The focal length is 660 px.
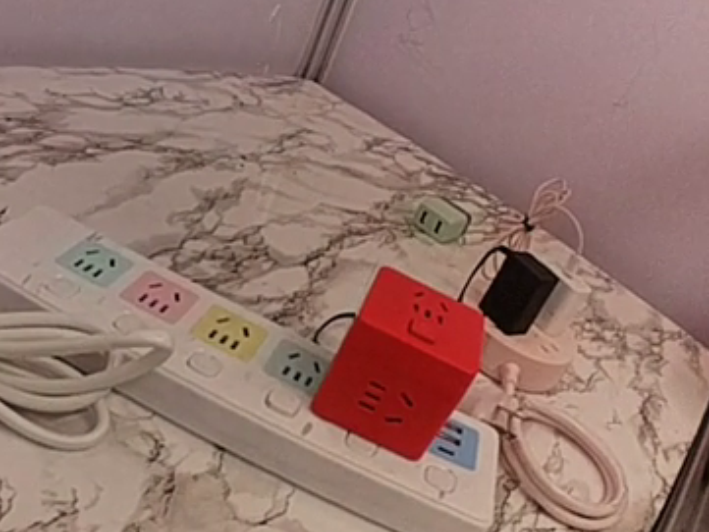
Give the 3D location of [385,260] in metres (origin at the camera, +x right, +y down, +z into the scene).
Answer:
(0.026, -0.005, 0.551)

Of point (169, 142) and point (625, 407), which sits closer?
point (625, 407)

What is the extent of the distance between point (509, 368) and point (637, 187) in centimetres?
42.8

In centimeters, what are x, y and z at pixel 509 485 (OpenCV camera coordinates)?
(9.1, 12.6, 36.4)

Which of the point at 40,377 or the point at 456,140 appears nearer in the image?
the point at 40,377

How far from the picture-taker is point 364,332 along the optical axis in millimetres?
285

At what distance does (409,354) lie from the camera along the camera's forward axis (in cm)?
28.4

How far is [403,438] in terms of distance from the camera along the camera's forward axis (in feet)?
0.993

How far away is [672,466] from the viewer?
1.471 feet

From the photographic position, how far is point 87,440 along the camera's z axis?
0.270 m

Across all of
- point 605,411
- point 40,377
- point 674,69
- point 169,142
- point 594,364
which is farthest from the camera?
point 674,69

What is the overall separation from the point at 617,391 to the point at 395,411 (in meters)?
0.296

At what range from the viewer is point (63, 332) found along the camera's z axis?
283mm

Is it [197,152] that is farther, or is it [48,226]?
[197,152]

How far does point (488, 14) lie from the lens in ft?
2.745

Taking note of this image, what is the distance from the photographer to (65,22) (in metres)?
0.660

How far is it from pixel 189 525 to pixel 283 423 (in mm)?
63

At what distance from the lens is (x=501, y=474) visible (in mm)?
371

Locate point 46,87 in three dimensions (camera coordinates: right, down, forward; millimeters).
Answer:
(-305, -180, 597)

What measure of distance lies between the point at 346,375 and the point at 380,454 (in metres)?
0.043

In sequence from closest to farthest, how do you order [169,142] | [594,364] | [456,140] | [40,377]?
[40,377] → [594,364] → [169,142] → [456,140]

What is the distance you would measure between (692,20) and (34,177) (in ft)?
2.337

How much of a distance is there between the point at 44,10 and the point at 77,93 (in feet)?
0.394
